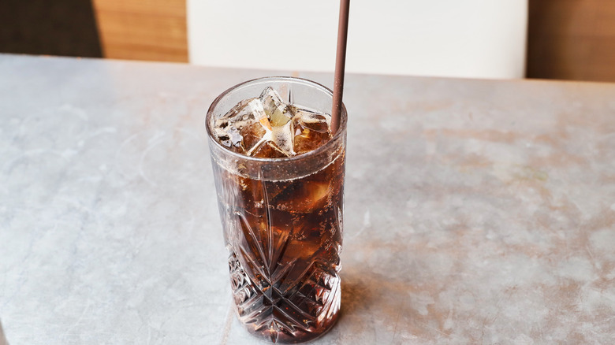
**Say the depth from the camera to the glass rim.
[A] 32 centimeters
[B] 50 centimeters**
[B] 50 centimeters

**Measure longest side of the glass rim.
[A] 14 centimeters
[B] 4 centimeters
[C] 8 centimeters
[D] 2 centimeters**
[C] 8 centimeters

